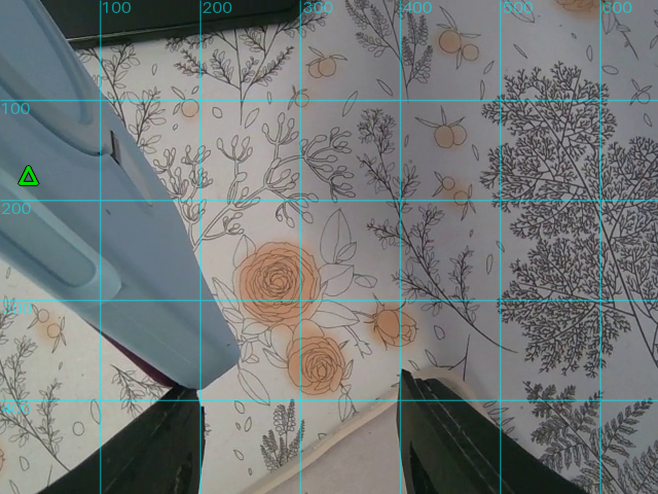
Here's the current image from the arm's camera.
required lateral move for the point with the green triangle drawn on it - left
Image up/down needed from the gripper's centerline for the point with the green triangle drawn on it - up
